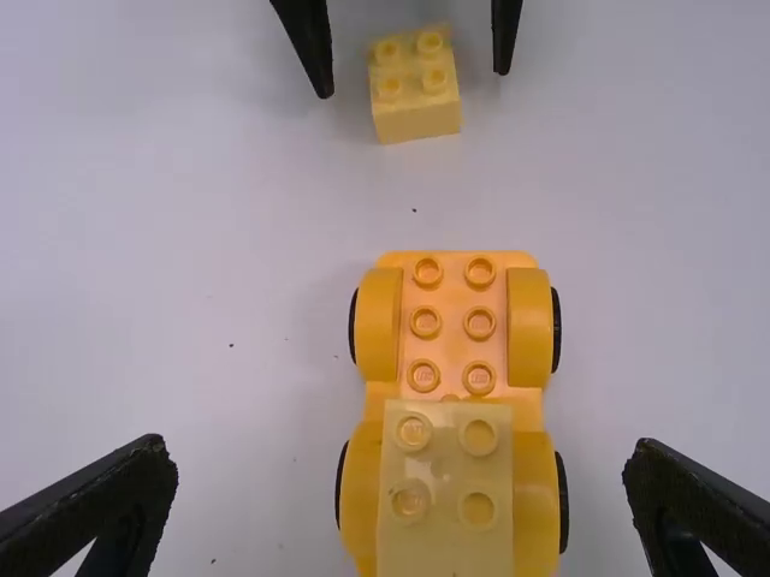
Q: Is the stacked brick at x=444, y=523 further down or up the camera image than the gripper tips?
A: The stacked brick at x=444, y=523 is further down in the camera image.
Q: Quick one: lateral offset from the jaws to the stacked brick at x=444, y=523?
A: It's 11 millimeters to the right.
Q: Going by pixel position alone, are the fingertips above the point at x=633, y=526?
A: Yes.
